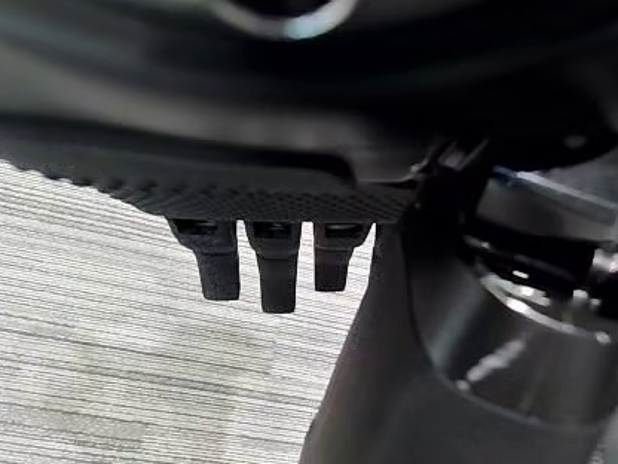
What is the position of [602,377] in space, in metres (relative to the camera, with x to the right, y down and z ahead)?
(0.042, 0.021, 0.061)

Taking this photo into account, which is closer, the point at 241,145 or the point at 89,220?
the point at 241,145

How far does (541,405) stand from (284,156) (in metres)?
0.051

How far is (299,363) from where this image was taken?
550 mm

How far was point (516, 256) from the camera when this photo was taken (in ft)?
0.216

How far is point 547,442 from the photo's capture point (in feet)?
0.206

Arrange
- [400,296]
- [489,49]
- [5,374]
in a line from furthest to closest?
[5,374] > [400,296] > [489,49]

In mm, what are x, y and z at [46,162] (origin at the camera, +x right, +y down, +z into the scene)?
(-36, -9, 67)

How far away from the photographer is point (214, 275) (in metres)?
0.150

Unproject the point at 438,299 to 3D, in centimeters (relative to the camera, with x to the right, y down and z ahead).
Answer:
(2.0, 1.1, 6.8)

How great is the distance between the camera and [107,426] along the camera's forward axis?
502 millimetres

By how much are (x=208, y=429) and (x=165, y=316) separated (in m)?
0.143

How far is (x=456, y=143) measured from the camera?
63 millimetres

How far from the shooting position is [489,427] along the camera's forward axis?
6.5 centimetres

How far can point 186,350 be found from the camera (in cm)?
53.8

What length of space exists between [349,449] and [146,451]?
499 millimetres

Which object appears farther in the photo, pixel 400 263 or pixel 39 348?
pixel 39 348

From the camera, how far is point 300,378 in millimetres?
545

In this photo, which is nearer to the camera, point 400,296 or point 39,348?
point 400,296

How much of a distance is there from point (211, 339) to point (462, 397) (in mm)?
512

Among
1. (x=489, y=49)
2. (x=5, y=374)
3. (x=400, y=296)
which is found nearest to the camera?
(x=489, y=49)

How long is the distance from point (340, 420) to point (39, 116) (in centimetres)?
7.1

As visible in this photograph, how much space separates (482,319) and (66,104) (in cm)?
6.2
